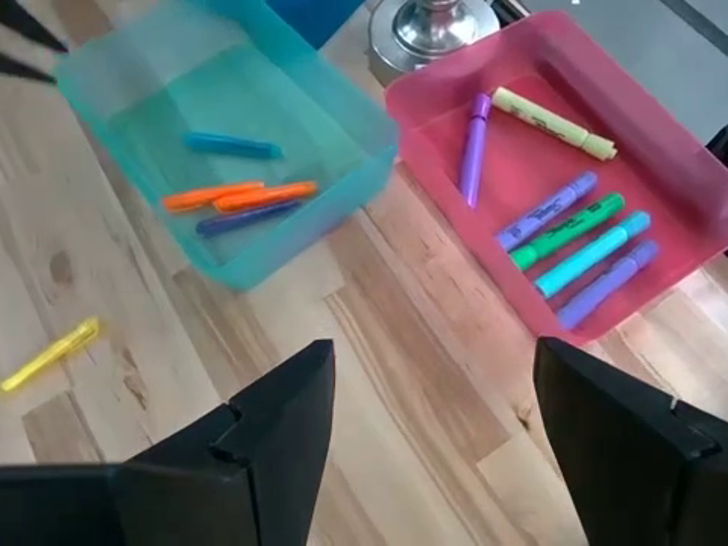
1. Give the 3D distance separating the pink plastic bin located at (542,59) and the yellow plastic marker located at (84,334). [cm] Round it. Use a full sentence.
Between the pink plastic bin located at (542,59) and the yellow plastic marker located at (84,334), the distance is 47cm.
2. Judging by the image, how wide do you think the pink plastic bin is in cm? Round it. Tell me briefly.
For the pink plastic bin, the width is 20cm.
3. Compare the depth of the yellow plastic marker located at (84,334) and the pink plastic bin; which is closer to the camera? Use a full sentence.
Between the yellow plastic marker located at (84,334) and the pink plastic bin, the one that comes first in depth is the yellow plastic marker.
